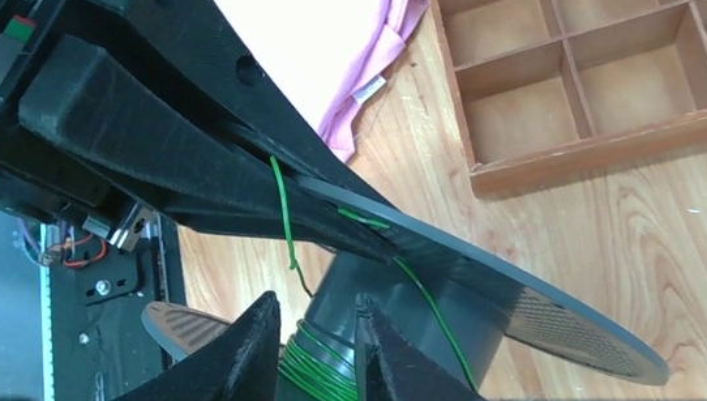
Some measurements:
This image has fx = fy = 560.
Now determine: the spot at (256, 288) or the spot at (161, 203), which is farther from the camera?
A. the spot at (256, 288) B. the spot at (161, 203)
-> A
Which of the two, the spot at (291, 184) or the spot at (420, 178), is further from the camera?
A. the spot at (291, 184) B. the spot at (420, 178)
-> B
Pick the farther one: the spot at (573, 63) or the spot at (253, 132).
A. the spot at (253, 132) B. the spot at (573, 63)
-> B
I want to know how far the spot at (634, 323) is from the camera.
A. 84 cm B. 39 cm C. 18 cm
-> B
Measure how far the spot at (634, 323) and the spot at (573, 63) are from each other.
A. 11 cm B. 19 cm
-> B
